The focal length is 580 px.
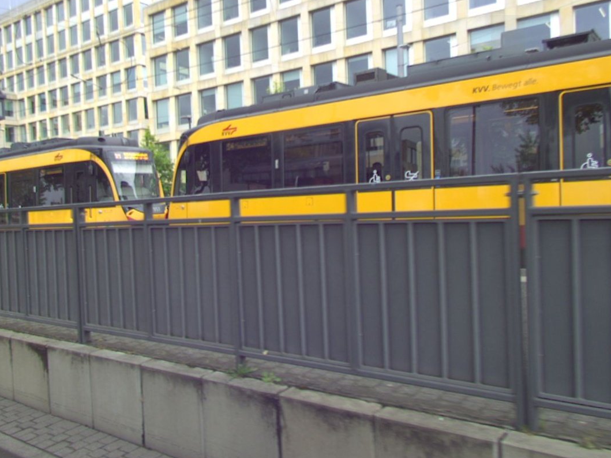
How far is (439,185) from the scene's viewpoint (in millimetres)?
10537

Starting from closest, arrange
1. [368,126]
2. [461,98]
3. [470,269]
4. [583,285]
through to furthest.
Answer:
[583,285] → [470,269] → [461,98] → [368,126]

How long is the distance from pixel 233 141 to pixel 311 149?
2.44 meters

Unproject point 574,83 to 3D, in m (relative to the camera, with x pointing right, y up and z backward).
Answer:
(4.07, 2.17, -9.40)

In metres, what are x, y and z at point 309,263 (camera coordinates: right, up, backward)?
(0.01, -0.16, -2.83)

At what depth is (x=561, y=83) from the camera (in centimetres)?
948

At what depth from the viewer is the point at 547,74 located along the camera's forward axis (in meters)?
9.59

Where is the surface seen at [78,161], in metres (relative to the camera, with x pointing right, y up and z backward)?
(-6.76, 1.95, -16.45)

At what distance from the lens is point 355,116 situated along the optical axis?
1139 centimetres

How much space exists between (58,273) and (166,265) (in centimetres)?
117

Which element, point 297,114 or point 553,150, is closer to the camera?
point 553,150

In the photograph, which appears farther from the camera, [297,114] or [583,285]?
[297,114]

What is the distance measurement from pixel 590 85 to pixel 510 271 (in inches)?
319

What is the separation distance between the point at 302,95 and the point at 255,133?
130 cm

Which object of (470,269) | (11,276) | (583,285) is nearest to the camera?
(583,285)

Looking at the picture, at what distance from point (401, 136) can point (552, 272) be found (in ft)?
29.3

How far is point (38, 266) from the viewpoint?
4092mm

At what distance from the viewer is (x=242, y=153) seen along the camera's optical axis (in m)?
13.0

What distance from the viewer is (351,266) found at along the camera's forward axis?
2617 mm

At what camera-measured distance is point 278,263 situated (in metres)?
2.89

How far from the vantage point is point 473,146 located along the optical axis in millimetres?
12191

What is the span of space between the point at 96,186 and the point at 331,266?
1489cm

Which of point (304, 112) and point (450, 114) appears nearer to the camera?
point (450, 114)
